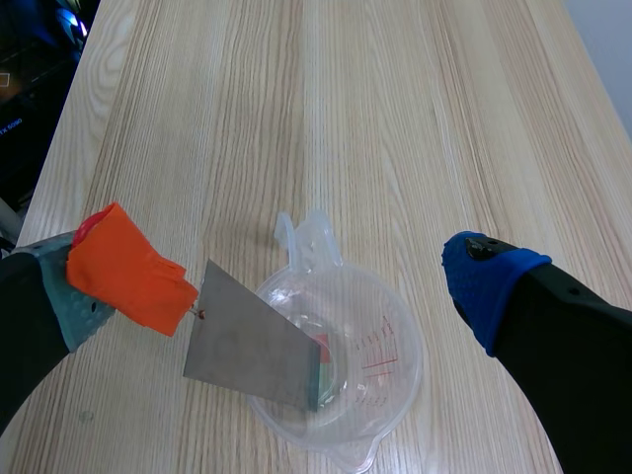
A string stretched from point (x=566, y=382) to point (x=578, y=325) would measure 0.5 in.
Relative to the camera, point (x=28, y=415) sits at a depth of 8.8 in.
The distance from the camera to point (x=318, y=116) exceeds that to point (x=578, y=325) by 11.9 in.
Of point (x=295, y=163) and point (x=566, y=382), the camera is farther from point (x=295, y=163).
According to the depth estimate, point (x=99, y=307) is 3.8 in from the camera.
